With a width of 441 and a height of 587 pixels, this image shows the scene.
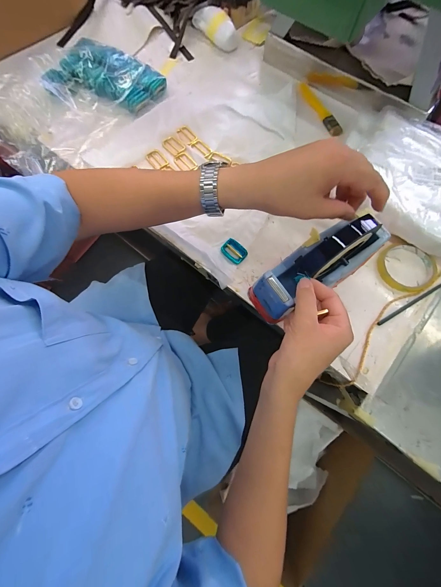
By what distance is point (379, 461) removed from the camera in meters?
0.957

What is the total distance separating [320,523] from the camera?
0.730 m

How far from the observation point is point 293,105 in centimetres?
50.0

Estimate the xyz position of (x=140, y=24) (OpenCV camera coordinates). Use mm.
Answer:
(-207, -695, 613)

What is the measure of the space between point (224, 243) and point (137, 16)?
0.678m

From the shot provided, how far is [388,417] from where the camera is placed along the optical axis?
359 millimetres

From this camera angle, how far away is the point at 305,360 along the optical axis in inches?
10.42

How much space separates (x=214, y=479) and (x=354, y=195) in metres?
0.486

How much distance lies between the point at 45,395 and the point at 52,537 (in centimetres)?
9.1

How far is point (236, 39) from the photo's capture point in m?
0.539

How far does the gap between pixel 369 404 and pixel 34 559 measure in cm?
39.8

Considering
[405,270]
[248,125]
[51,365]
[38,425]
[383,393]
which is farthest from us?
[248,125]

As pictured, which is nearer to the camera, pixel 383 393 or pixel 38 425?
pixel 38 425

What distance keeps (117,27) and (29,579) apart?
973 millimetres

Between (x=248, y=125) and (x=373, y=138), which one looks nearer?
(x=373, y=138)

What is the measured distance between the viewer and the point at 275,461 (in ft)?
0.905

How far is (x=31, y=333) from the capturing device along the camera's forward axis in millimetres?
207

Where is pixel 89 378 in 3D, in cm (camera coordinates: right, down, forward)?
(-12.8, 8.3, 23.2)

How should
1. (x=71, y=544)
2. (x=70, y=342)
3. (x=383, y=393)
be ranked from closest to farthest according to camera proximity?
(x=71, y=544) < (x=70, y=342) < (x=383, y=393)

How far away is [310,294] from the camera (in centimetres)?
28.5

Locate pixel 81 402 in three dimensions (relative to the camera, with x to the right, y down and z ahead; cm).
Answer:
(-12.5, 9.8, 21.2)

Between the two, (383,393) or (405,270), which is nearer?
(383,393)

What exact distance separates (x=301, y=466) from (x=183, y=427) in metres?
0.644
